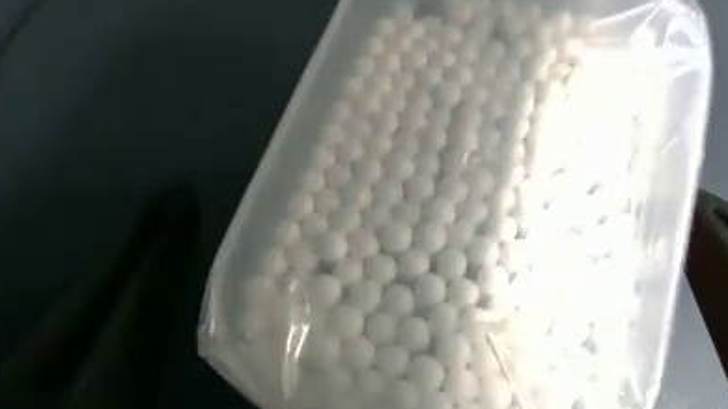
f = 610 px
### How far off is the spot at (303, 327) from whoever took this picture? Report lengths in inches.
Depth: 3.2 in.

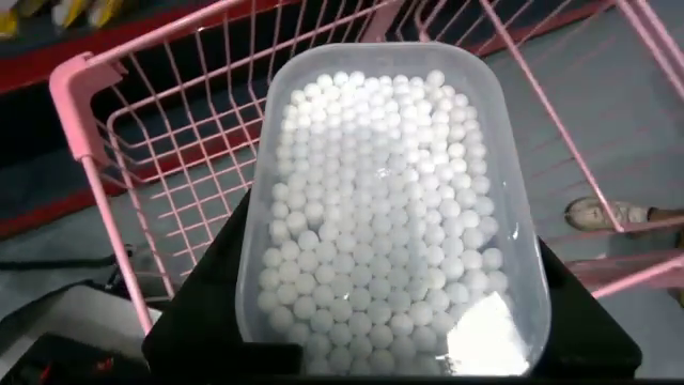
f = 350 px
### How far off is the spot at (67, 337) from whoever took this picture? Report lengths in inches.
Depth: 26.9 in.

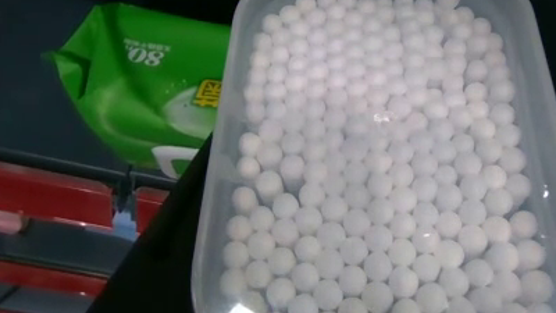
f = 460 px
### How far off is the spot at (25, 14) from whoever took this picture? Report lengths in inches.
Depth: 13.8 in.

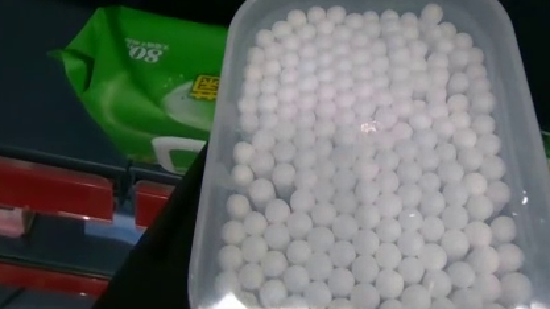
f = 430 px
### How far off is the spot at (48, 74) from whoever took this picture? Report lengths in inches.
Depth: 13.4 in.

